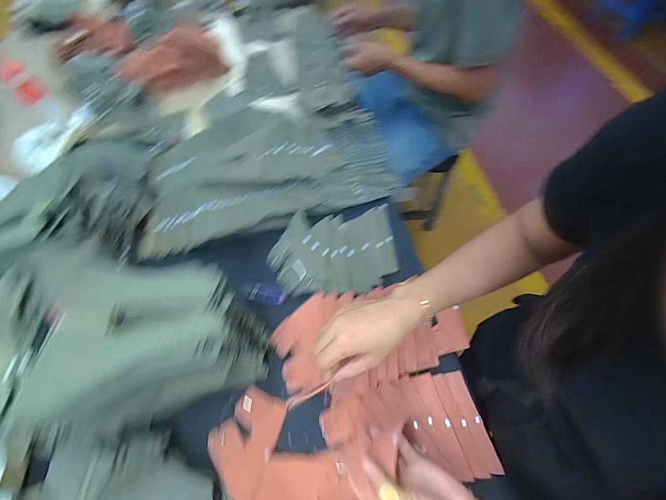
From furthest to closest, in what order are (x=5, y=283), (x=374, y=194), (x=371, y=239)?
(x=374, y=194) → (x=371, y=239) → (x=5, y=283)

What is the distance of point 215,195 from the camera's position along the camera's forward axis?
76.2 cm

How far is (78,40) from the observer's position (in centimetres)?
102.2

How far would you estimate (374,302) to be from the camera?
1.371 feet

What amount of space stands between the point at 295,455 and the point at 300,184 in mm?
499

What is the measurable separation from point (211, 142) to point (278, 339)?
57.8 centimetres

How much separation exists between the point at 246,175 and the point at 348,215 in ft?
0.758

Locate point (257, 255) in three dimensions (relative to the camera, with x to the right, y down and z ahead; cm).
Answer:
(-15.8, 1.1, 73.8)

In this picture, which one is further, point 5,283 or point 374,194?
point 374,194

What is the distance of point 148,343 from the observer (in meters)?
0.374

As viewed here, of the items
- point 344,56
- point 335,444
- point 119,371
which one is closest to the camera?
point 119,371

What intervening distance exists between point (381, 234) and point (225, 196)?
345mm

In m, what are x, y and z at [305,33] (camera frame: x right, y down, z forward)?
(-0.084, -0.669, 1.082)

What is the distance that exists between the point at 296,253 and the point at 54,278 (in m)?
0.365

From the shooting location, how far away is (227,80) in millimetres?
1012

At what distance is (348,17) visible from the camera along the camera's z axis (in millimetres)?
1068

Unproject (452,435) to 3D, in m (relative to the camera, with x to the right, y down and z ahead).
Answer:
(0.178, 0.278, 0.525)

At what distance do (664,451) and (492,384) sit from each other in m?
0.187

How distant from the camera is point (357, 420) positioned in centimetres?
53.7

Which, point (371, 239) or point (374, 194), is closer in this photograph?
point (371, 239)

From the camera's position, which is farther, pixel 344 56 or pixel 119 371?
pixel 344 56

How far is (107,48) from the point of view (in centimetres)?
104.8

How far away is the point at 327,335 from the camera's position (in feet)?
1.326
